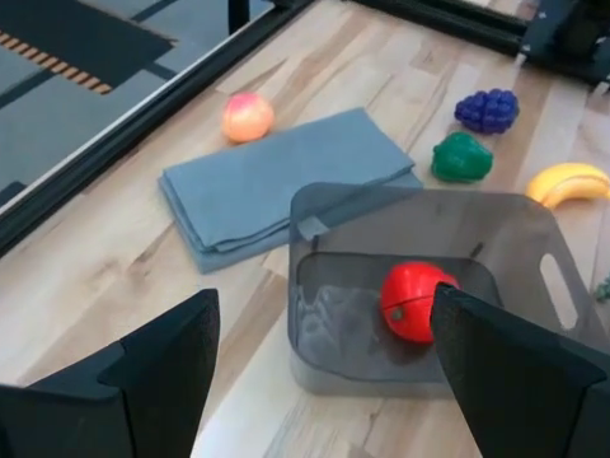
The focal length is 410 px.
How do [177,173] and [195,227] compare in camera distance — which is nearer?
[195,227]

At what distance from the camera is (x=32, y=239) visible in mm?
345

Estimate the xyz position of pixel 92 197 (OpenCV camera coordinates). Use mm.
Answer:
(-202, -29, 378)

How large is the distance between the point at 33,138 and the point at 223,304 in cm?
168.1

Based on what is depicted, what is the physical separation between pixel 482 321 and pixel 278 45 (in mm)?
548

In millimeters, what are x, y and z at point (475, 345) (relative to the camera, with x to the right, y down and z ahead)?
(35, 24, 85)

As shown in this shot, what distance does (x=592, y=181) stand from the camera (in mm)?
421

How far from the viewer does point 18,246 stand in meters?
0.340

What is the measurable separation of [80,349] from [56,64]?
206.2 cm

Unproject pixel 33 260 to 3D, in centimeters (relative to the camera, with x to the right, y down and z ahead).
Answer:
(-22.9, 2.6, 33.4)

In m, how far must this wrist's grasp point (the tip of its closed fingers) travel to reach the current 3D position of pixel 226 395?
0.215

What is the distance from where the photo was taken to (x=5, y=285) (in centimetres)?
31.9

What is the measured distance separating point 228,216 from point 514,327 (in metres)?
0.307

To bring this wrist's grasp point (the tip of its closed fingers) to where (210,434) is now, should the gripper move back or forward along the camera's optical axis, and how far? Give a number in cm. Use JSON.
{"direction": "forward", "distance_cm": 16.5}

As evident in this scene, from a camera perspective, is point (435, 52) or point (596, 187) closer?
point (596, 187)

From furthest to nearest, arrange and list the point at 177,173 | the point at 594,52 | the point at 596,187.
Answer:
the point at 594,52, the point at 596,187, the point at 177,173

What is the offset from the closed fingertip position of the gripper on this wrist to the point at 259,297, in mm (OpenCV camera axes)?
(-42, 36, 229)

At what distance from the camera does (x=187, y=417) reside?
8.1 centimetres

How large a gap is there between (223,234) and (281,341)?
0.103m

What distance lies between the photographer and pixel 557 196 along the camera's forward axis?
410mm

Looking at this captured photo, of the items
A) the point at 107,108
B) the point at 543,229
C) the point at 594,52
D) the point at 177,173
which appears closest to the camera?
the point at 543,229

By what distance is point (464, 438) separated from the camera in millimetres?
291

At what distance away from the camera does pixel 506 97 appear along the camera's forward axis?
1.494 feet

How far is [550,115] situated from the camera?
52.2 centimetres

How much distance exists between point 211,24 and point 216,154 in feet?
6.866

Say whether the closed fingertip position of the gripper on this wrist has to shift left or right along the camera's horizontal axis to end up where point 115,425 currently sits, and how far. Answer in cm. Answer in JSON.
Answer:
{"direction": "left", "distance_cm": 3.1}

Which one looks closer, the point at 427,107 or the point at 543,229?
the point at 543,229
